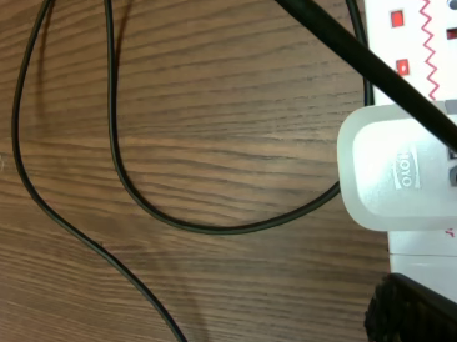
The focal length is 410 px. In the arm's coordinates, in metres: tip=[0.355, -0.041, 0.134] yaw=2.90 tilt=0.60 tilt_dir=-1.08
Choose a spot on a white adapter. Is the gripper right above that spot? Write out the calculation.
White adapter: pixel (412, 172)
Where the gripper would land: (293, 208)
Gap right in the image: about 0.054 m
Gap up in the image: about 0.025 m
Image right, in the arm's axes = (cos(yaw), sin(yaw)) = (cos(2.90), sin(2.90)) = (-0.971, 0.239)
Image up, in the arm's axes = (-sin(yaw), cos(yaw)) = (-0.239, -0.971)
Move = gap right * image right + gap up * image up = 0.054 * (-0.971, 0.239) + 0.025 * (-0.239, -0.971) = (-0.058, -0.011) m
Goal = tip + move = (0.355, -0.041) + (-0.058, -0.011) = (0.297, -0.052) m
Distance to move = sqrt((-0.058)^2 + (-0.011)^2) = 0.059 m
Lined up (within 0.02 m)? 0.059 >= 0.02, so no
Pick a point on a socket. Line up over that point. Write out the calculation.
Socket: pixel (456, 9)
Where the gripper would land: (293, 208)
Gap right in the image: about 0.073 m
Gap up in the image: about 0.092 m
Image right, in the arm's axes = (cos(yaw), sin(yaw)) = (cos(2.90), sin(2.90)) = (-0.971, 0.239)
Image up, in the arm's axes = (-sin(yaw), cos(yaw)) = (-0.239, -0.971)
Move = gap right * image right + gap up * image up = 0.073 * (-0.971, 0.239) + 0.092 * (-0.239, -0.971) = (-0.093, -0.072) m
Goal = tip + move = (0.355, -0.041) + (-0.093, -0.072) = (0.262, -0.113) m
Distance to move = sqrt((-0.093)^2 + (-0.072)^2) = 0.118 m
Lined up before the move (within 0.02 m)? 0.118 >= 0.02, so no
